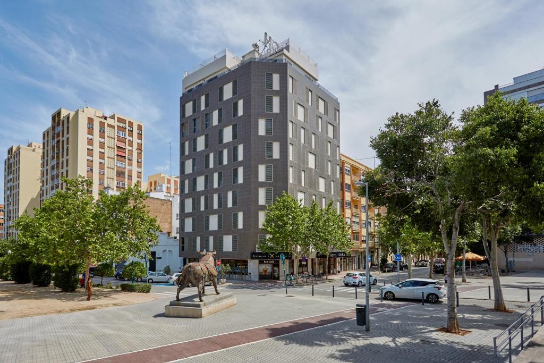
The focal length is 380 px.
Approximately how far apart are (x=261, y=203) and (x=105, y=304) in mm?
26568

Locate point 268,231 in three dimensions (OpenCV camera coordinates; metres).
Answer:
(-0.38, 5.44, 41.50)

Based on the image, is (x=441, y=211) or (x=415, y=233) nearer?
(x=441, y=211)

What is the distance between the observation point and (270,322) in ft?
61.9

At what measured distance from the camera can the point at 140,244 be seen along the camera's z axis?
29.9 metres

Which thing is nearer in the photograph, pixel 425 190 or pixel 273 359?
pixel 273 359

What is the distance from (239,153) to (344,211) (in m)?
22.9

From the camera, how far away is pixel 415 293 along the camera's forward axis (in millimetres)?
25969

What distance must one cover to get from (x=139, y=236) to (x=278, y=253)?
64.9 feet

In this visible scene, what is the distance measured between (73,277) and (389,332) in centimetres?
2608

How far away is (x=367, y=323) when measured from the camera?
17000mm

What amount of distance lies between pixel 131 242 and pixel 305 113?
108 ft

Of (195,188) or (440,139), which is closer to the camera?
(440,139)

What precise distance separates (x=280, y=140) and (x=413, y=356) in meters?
38.7

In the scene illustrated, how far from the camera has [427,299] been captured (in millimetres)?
25609

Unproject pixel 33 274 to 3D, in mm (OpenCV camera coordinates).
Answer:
(-22399, 8740, 35844)

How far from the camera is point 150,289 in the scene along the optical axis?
33.5 metres

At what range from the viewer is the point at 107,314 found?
21.5m

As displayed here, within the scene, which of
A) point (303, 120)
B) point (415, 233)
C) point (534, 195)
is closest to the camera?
point (534, 195)

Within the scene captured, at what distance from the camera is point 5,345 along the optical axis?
1449cm

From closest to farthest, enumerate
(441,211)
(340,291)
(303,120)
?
(441,211), (340,291), (303,120)

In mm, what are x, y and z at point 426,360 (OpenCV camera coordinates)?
(5201, 5995, 12805)

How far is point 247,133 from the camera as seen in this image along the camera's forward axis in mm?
50281
